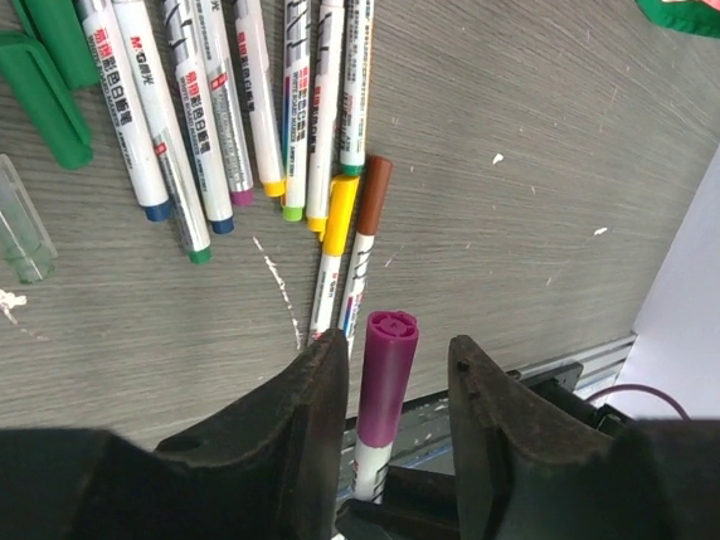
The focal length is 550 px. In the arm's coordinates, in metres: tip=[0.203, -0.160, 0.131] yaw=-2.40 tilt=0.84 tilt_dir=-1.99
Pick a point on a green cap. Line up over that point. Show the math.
Green cap: at (16, 52)
Going straight down, the gripper lands at: (198, 211)
Gap right in the picture ≈ -0.042 m
Gap up in the picture ≈ 0.065 m
Picture right, in the arm's axes = (cos(yaw), sin(yaw)) = (cos(-2.40), sin(-2.40)) = (-0.737, -0.675)
Picture up, in the arm's axes = (-sin(yaw), cos(yaw)) = (0.675, -0.737)
Move = gap right × picture right + gap up × picture up = -0.042 × (-0.737, -0.675) + 0.065 × (0.675, -0.737) = (0.075, -0.020) m
Target = tip + move = (0.203, -0.160) + (0.075, -0.020) = (0.278, -0.180) m
Length of the move = √(0.075² + (-0.020)²) = 0.078 m
Lined up already (within 0.02 m)? 0.078 ≥ 0.02, so no
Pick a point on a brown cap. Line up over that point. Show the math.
Brown cap: at (379, 166)
Going straight down, the gripper lands at: (198, 211)
Gap right in the picture ≈ 0.097 m
Gap up in the picture ≈ -0.009 m, after correcting for the viewing angle (in raw pixels, the point is above the landing spot)
Picture right, in the arm's axes = (cos(yaw), sin(yaw)) = (cos(-2.40), sin(-2.40)) = (-0.737, -0.675)
Picture up, in the arm's axes = (-sin(yaw), cos(yaw)) = (0.675, -0.737)
Move = gap right × picture right + gap up × picture up = 0.097 × (-0.737, -0.675) + (-0.009) × (0.675, -0.737) = (-0.078, -0.059) m
Target = tip + move = (0.203, -0.160) + (-0.078, -0.059) = (0.125, -0.219) m
Length of the move = √((-0.078)² + (-0.059)²) = 0.098 m
Lined up already (within 0.02 m)? 0.098 ≥ 0.02, so no
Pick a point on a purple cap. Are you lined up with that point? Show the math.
Purple cap: at (390, 348)
Going straight down, the gripper lands at: (198, 211)
Gap right in the picture ≈ -0.016 m, after correcting for the viewing angle (in raw pixels, the point is right of the landing spot)
Gap up in the picture ≈ 0.015 m, after correcting for the viewing angle (in raw pixels, the point is below the landing spot)
Picture right, in the arm's axes = (cos(yaw), sin(yaw)) = (cos(-2.40), sin(-2.40)) = (-0.737, -0.675)
Picture up, in the arm's axes = (-sin(yaw), cos(yaw)) = (0.675, -0.737)
Move = gap right × picture right + gap up × picture up = -0.016 × (-0.737, -0.675) + 0.015 × (0.675, -0.737) = (0.022, 0.000) m
Target = tip + move = (0.203, -0.160) + (0.022, 0.000) = (0.225, -0.160) m
Length of the move = √(0.022² + 0.000²) = 0.022 m
Lined up (within 0.02 m)? 0.022 ≥ 0.02, so no
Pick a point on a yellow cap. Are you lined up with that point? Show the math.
Yellow cap: at (346, 184)
Going straight down, the gripper lands at: (198, 211)
Gap right in the picture ≈ 0.074 m
Gap up in the picture ≈ -0.011 m, after correcting for the viewing angle (in raw pixels, the point is above the landing spot)
Picture right, in the arm's axes = (cos(yaw), sin(yaw)) = (cos(-2.40), sin(-2.40)) = (-0.737, -0.675)
Picture up, in the arm's axes = (-sin(yaw), cos(yaw)) = (0.675, -0.737)
Move = gap right × picture right + gap up × picture up = 0.074 × (-0.737, -0.675) + (-0.011) × (0.675, -0.737) = (-0.062, -0.042) m
Target = tip + move = (0.203, -0.160) + (-0.062, -0.042) = (0.141, -0.202) m
Length of the move = √((-0.062)² + (-0.042)²) = 0.075 m
Lined up (within 0.02 m)? 0.075 ≥ 0.02, so no
